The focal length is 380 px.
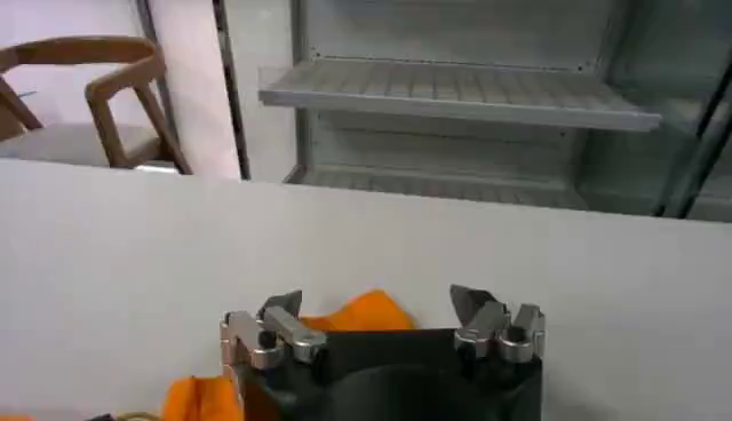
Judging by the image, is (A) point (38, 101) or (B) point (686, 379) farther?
(A) point (38, 101)

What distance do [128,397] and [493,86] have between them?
3.235 feet

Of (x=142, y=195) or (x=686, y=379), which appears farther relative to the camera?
(x=142, y=195)

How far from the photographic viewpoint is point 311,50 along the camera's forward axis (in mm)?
1181

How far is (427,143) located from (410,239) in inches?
39.15

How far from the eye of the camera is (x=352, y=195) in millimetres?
357

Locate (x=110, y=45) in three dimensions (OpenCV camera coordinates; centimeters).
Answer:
(-91.8, -60.8, 132.1)

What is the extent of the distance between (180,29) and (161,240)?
1491 mm

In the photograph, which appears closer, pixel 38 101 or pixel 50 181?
pixel 50 181

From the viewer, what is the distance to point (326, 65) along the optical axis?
3.658ft

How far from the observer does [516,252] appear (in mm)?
291

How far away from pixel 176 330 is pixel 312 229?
0.125m

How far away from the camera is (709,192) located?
0.768 m

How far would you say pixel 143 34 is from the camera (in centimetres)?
149.3

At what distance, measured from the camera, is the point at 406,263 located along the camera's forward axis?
0.275 metres

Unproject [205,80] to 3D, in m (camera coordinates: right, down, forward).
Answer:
(-0.675, -0.559, 1.538)

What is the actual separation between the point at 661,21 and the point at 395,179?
796 mm

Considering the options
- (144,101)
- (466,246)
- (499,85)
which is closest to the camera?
(466,246)

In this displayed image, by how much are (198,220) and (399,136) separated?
1001 mm

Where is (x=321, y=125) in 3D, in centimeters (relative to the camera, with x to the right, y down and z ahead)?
(-16.4, -31.1, 127.8)

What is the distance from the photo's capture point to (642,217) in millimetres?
336

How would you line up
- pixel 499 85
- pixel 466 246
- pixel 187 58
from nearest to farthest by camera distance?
pixel 466 246
pixel 499 85
pixel 187 58

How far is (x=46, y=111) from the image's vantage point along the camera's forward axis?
5.595 feet
